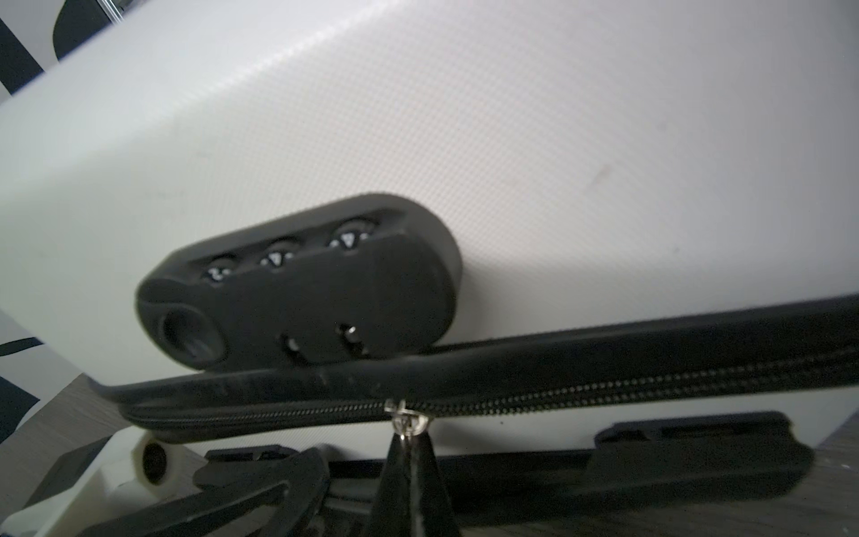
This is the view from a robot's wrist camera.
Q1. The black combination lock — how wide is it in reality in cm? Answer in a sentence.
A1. The width of the black combination lock is 3.3 cm.

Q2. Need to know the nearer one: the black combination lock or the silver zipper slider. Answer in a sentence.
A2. Comparing how far the black combination lock and the silver zipper slider are from the camera, the nearer is the black combination lock.

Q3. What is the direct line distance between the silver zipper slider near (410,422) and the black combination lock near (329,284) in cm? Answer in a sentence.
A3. The distance separating the silver zipper slider near (410,422) and the black combination lock near (329,284) is roughly 4.8 cm.

